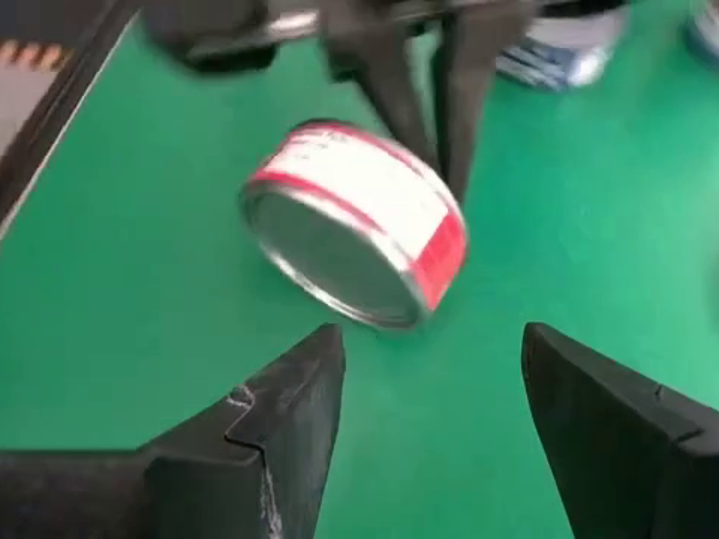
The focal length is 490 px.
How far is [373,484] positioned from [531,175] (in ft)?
0.583

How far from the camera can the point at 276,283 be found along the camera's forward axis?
0.749ft

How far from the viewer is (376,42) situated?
162 mm

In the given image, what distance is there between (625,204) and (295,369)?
9.29 inches

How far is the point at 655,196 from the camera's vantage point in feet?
0.839

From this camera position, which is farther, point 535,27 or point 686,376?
point 535,27

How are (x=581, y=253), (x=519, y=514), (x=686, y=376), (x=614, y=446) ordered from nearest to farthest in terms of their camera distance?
1. (x=614, y=446)
2. (x=519, y=514)
3. (x=686, y=376)
4. (x=581, y=253)

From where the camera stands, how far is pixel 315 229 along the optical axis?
16.3cm

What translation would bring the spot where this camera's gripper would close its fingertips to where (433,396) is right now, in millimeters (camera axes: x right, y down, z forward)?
(13, 35, 95)

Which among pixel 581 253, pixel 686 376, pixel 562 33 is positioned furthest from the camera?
pixel 562 33

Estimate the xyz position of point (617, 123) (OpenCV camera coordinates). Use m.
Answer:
(0.157, -0.088, 0.282)

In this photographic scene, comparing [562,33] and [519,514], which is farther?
[562,33]

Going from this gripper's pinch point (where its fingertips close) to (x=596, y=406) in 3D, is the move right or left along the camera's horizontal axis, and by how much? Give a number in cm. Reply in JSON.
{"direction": "right", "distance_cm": 1.9}

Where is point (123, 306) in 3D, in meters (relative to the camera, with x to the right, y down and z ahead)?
(-0.104, 0.016, 0.222)

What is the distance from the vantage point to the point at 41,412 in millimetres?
199

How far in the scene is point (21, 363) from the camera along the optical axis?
20.9 cm

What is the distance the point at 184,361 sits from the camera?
210 mm

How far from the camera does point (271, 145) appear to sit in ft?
0.886

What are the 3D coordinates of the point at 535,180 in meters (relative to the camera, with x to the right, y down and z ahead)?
(0.097, -0.049, 0.260)

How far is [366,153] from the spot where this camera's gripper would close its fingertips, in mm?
71

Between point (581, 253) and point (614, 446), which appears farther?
point (581, 253)

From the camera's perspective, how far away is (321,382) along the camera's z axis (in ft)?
0.263

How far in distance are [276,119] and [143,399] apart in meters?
0.164

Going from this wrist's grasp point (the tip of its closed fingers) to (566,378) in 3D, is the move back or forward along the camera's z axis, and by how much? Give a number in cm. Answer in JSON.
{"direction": "back", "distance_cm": 2.5}

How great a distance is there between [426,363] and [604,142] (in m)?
0.175

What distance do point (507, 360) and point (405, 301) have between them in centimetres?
7.2
